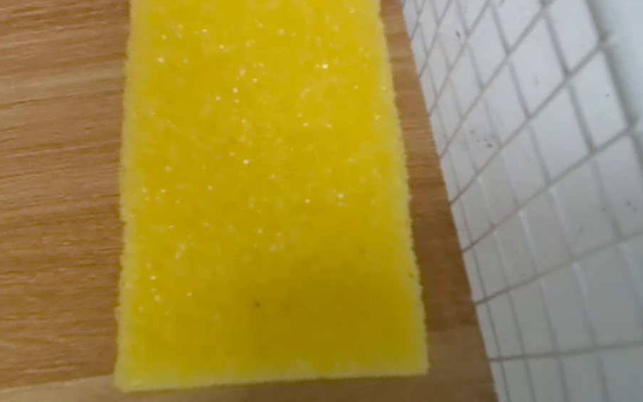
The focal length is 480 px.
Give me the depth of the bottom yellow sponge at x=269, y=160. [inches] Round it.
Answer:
approx. 5 in
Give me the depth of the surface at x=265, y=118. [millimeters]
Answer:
approx. 119 mm
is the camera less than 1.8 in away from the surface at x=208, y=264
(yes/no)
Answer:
no
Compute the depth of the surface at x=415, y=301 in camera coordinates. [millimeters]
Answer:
approx. 112 mm
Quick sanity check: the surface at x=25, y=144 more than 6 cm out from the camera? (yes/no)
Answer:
yes
